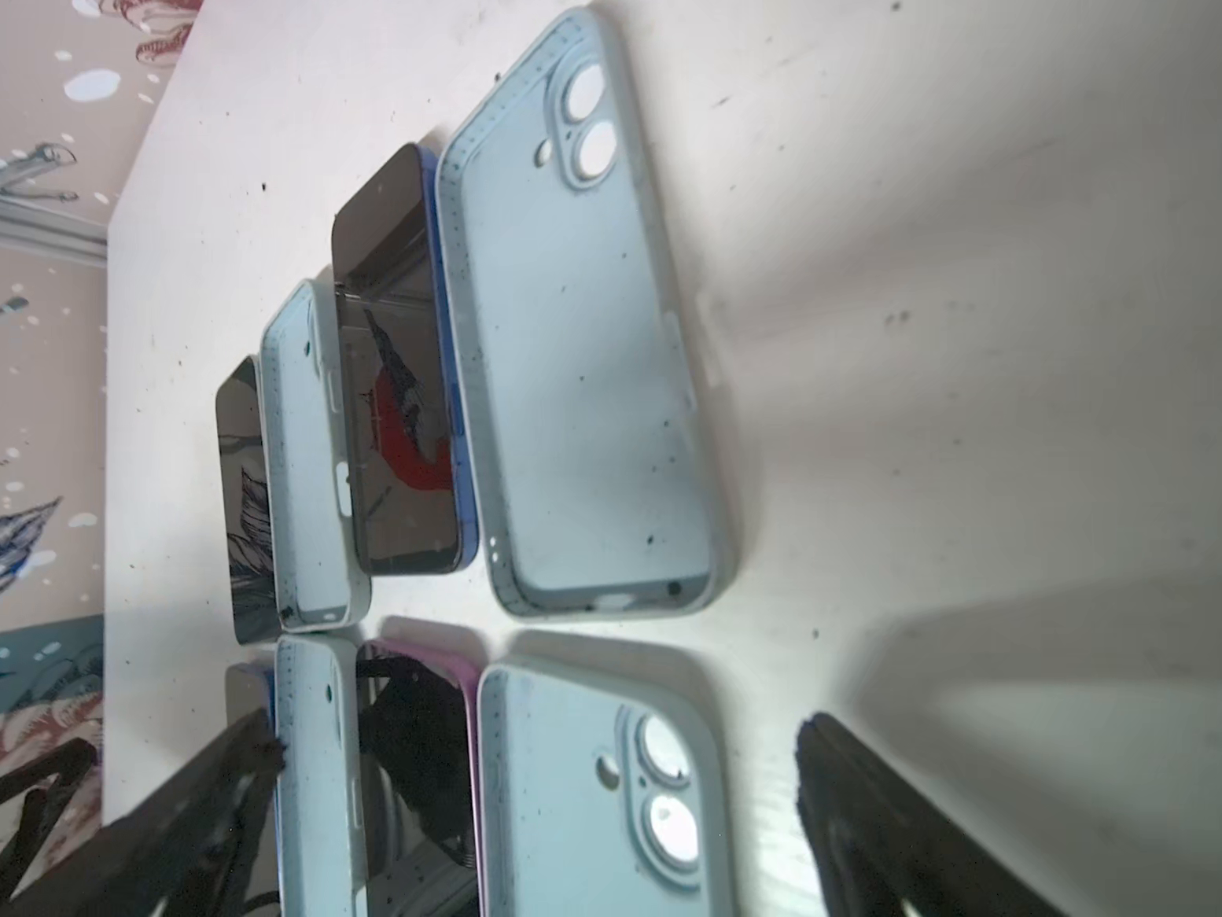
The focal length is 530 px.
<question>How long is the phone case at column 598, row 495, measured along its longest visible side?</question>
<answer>Based on the photo, the length of the phone case at column 598, row 495 is estimated at 16.0 cm.</answer>
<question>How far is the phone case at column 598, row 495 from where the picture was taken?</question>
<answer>The range from the camera to the phone case at column 598, row 495 is 14.6 cm.</answer>
